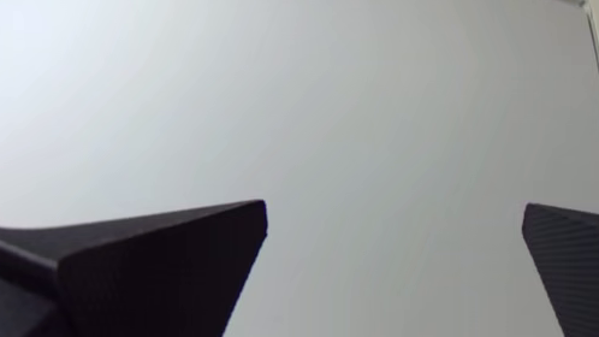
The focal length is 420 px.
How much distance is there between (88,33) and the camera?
85.7 cm

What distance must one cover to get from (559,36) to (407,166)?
0.519m

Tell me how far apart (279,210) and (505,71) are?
1.757ft

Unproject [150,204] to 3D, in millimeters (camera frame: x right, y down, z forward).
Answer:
(-269, 69, 712)

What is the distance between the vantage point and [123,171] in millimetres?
736

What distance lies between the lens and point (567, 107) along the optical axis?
72.9 cm

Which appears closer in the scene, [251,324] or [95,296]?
[95,296]

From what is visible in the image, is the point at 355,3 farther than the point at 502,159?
Yes

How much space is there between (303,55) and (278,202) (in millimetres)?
299

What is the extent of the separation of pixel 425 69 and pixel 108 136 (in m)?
0.647

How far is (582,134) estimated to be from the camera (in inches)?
27.83

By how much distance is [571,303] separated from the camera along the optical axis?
7.3 cm

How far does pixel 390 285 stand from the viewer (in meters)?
0.640

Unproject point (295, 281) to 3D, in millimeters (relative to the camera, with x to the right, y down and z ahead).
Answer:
(-12, 181, 654)

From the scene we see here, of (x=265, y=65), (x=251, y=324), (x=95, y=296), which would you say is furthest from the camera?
(x=265, y=65)

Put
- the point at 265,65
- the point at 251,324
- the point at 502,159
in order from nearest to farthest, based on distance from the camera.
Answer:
the point at 251,324
the point at 502,159
the point at 265,65

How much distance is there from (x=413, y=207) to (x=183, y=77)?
0.504 metres

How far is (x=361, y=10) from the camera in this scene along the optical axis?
0.835 m

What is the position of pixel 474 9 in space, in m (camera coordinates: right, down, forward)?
(0.390, -0.361, 0.826)

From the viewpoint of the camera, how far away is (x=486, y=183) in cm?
68.6

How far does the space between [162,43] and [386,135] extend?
0.508 m

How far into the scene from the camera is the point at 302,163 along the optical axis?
72.1cm
